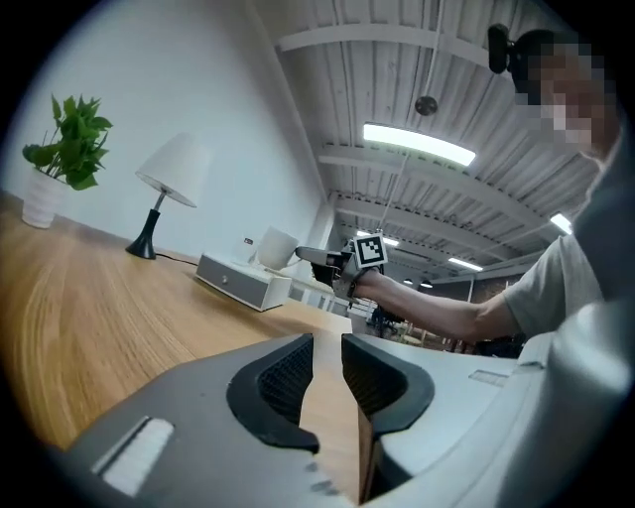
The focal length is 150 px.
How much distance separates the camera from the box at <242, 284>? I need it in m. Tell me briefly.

Looking through the camera, the box at <242, 284> is about 0.327 metres away.

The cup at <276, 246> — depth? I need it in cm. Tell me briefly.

The camera sees the cup at <276, 246> at a depth of 30.7 centimetres.

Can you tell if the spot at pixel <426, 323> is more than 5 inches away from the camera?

Yep.

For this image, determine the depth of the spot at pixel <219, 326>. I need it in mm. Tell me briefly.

The camera is separated from the spot at pixel <219, 326> by 191 millimetres.

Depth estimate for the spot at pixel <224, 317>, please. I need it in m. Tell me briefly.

In this image, the depth of the spot at pixel <224, 317> is roughly 0.227 metres.

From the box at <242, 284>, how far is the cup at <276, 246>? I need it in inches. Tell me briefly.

The Euclidean distance from the box at <242, 284> to the cup at <276, 246> measures 5.0 inches.

